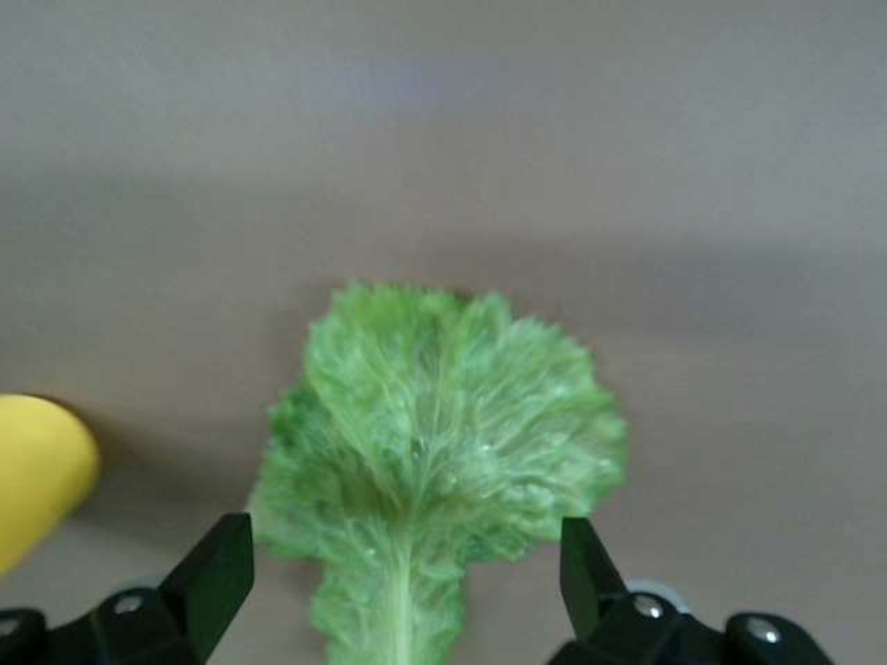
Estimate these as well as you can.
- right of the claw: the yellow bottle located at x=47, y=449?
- No.
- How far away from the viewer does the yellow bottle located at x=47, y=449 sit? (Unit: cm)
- 17.2 cm.
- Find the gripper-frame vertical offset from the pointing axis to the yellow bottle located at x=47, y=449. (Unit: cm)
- Up by 2.1 cm.
